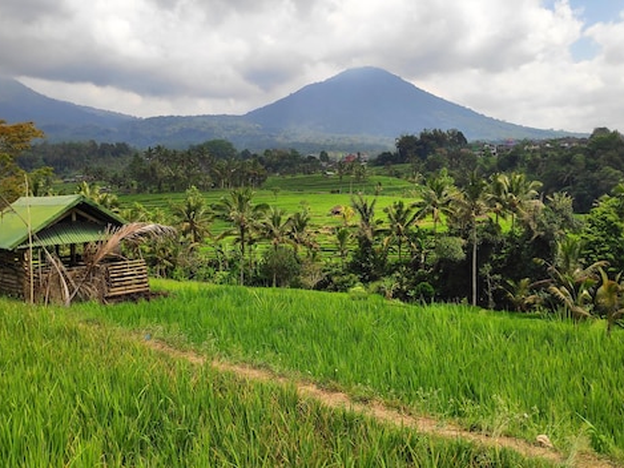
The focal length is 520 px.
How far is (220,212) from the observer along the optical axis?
119 feet

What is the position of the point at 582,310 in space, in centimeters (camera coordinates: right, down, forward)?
(995, 282, 1911)

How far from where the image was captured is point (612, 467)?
3.79m

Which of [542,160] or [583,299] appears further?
[542,160]

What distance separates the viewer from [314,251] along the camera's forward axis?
117 ft

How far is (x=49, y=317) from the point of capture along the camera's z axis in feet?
26.6

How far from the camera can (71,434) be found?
3.57 meters

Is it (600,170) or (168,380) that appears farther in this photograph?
(600,170)

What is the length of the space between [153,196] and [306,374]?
2783 inches

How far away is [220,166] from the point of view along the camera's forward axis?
79858 millimetres

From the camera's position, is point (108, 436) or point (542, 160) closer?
point (108, 436)

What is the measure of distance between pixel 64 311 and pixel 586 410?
8611 mm

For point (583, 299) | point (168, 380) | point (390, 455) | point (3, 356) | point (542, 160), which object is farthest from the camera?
point (542, 160)

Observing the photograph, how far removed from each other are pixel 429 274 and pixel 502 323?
24.5m

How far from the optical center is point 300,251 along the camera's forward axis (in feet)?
136

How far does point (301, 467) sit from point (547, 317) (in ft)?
26.3

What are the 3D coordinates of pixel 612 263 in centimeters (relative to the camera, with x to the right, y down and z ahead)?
(1660, 165, 2863)

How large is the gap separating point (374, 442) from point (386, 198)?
6444 cm

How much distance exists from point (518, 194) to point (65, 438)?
3285cm

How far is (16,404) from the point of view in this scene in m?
3.86

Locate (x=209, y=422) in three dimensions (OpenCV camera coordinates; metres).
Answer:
(-0.76, 1.39, 3.83)

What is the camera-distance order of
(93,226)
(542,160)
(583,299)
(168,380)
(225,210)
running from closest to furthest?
(168,380)
(93,226)
(583,299)
(225,210)
(542,160)

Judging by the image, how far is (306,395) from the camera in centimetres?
468
